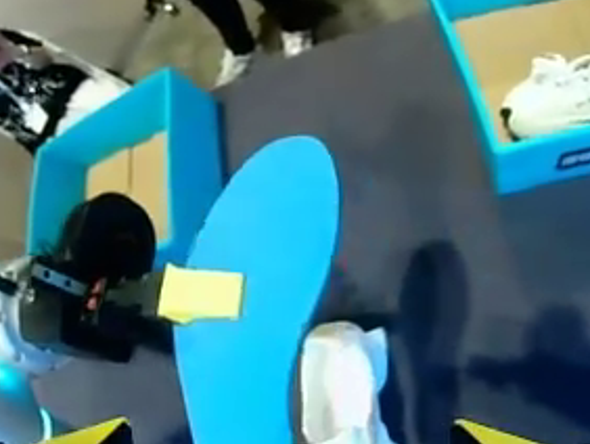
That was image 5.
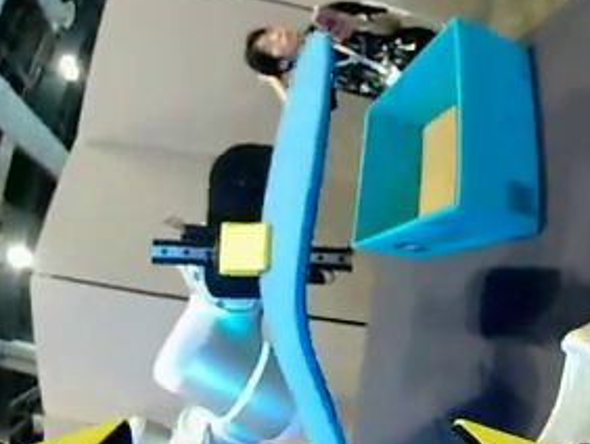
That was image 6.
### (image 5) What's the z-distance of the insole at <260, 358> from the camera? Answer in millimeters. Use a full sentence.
Seen from the camera, the insole at <260, 358> lies at a depth of 194 millimetres.

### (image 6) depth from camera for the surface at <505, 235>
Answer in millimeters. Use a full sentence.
The surface at <505, 235> lies at roughly 582 millimetres from the camera.

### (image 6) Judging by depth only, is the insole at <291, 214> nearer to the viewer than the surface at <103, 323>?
yes

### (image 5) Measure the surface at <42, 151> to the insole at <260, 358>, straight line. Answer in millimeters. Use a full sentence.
The segment joining the surface at <42, 151> and the insole at <260, 358> has a length of 806 millimetres.

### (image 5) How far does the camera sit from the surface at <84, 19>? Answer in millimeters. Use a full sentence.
The camera is separated from the surface at <84, 19> by 1902 millimetres.

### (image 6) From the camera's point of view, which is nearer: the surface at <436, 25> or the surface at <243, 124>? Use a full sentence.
Weighing the surface at <436, 25> against the surface at <243, 124> for camera distance, the nearer is the surface at <436, 25>.

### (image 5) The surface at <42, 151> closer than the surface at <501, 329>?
no

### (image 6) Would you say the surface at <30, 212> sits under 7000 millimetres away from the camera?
yes

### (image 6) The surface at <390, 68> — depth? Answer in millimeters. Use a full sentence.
The distance between the lens and the surface at <390, 68> is 1649 millimetres.

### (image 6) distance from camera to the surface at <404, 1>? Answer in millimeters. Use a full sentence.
Along the camera's viewing axis, the surface at <404, 1> is 1959 millimetres out.

